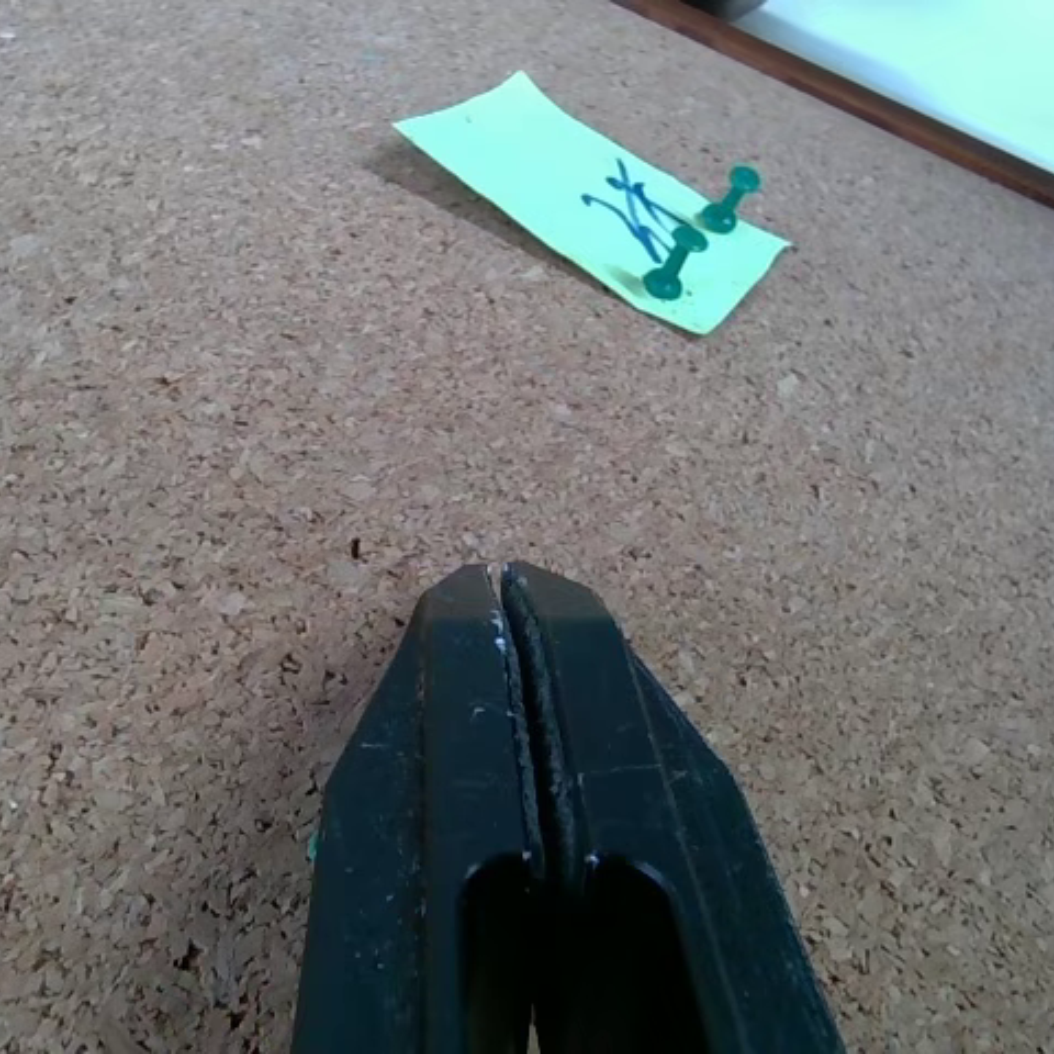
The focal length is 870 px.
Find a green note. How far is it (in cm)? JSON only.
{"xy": [602, 207], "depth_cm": 17.6}
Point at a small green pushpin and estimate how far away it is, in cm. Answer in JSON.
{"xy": [719, 218], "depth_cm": 18.3}
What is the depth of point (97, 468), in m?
0.110
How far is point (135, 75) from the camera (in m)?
0.172
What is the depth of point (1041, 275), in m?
0.204
